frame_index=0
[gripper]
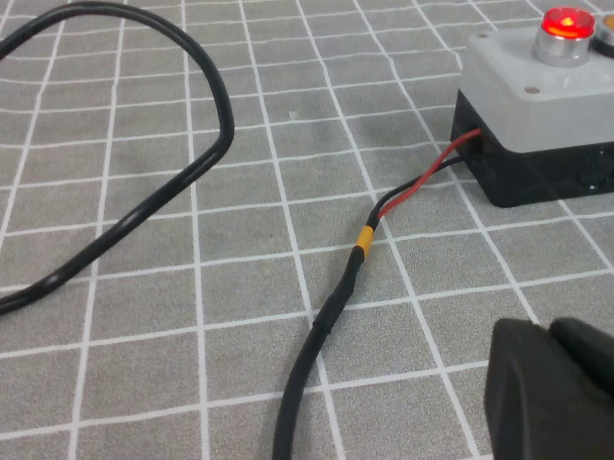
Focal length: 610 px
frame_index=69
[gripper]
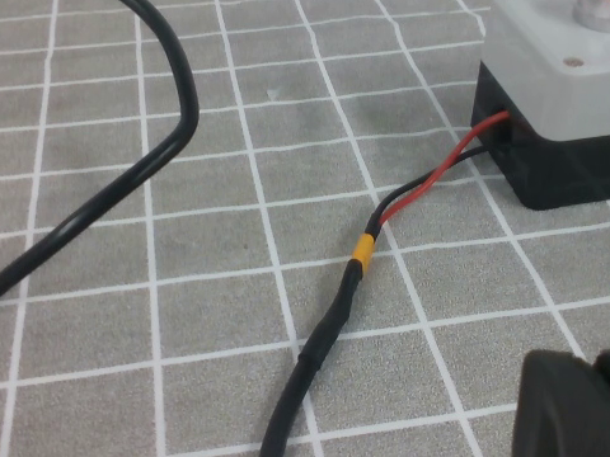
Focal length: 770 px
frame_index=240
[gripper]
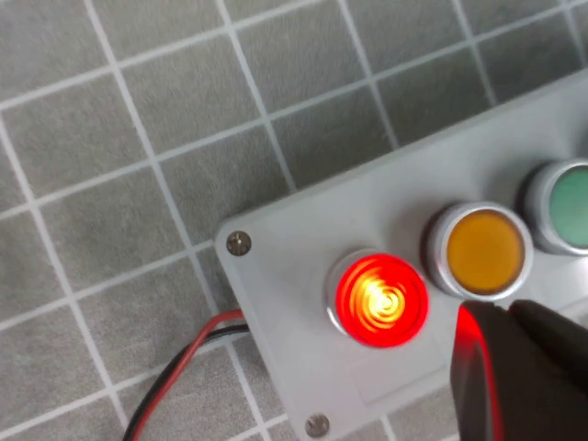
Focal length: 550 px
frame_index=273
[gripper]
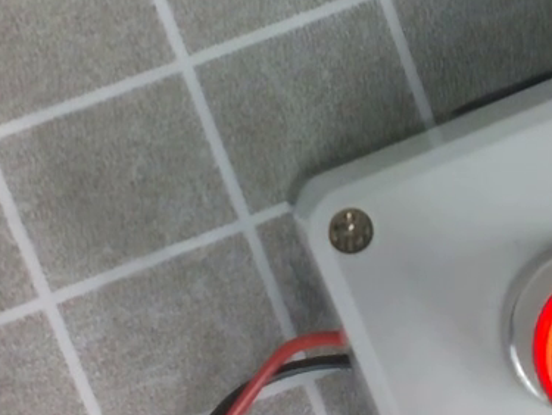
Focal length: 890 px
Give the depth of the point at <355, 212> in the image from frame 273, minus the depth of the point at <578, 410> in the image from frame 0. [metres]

0.055

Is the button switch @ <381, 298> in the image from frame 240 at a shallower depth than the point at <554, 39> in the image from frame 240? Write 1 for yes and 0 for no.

1

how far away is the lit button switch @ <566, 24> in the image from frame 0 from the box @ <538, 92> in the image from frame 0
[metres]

0.038

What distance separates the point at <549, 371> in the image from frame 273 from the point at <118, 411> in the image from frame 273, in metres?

0.113

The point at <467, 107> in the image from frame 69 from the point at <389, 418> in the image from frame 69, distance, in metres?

0.190

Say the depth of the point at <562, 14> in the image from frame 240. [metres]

0.247

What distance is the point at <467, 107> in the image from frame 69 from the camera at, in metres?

0.386

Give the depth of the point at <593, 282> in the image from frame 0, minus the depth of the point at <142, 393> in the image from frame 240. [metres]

0.067

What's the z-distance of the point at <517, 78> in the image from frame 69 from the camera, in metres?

0.317

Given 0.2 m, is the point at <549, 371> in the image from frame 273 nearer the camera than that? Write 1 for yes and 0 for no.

1

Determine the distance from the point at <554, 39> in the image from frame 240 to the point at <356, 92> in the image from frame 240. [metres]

0.093

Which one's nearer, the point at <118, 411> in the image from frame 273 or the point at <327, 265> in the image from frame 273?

point at <327, 265> in the image from frame 273

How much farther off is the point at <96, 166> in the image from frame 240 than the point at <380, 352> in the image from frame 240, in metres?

0.054

